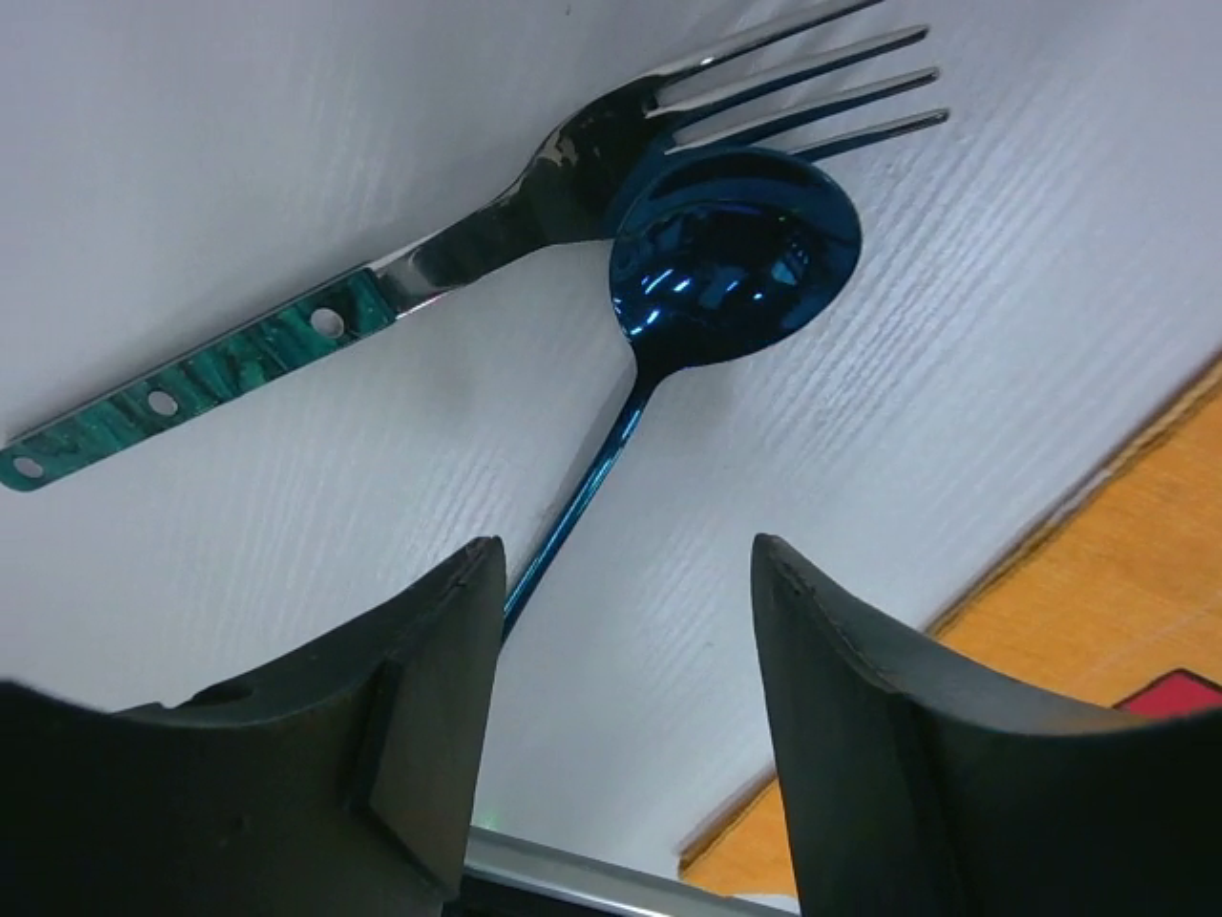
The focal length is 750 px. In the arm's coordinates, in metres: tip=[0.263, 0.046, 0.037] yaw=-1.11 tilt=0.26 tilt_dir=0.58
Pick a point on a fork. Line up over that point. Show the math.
Fork: at (583, 176)
Where the gripper would land: (630, 470)
Error right in the picture ≈ -0.008 m
Error up in the picture ≈ 0.068 m
Picture right, in the arm's axes = (cos(yaw), sin(yaw)) = (cos(-1.11), sin(-1.11)) = (0.445, -0.896)
Picture up, in the arm's axes = (-sin(yaw), cos(yaw)) = (0.896, 0.445)
Move = error right * picture right + error up * picture up = -0.008 * (0.445, -0.896) + 0.068 * (0.896, 0.445) = (0.057, 0.037) m
Goal = tip + move = (0.263, 0.046) + (0.057, 0.037) = (0.320, 0.083) m
Length of the move = sqrt(0.057^2 + 0.037^2) = 0.068 m
Lined up already (within 0.02 m)? 0.068 >= 0.02, so no
